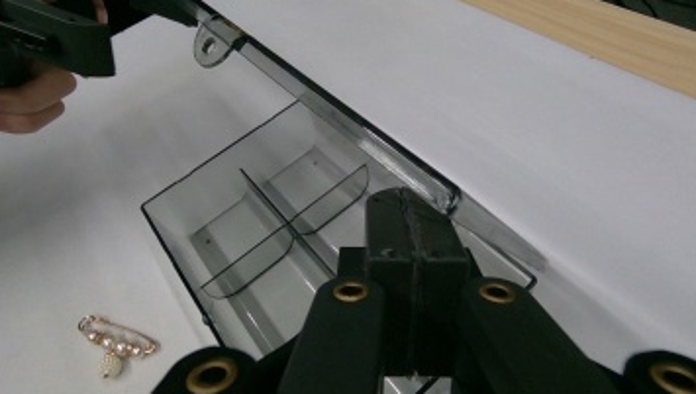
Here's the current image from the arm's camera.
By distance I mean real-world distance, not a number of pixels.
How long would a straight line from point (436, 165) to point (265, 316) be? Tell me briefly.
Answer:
My estimate is 14.3 cm.
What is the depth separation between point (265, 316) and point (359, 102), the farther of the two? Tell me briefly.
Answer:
I'd say 9.0 cm.
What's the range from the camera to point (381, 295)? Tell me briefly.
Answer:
I'd say 6.8 cm.
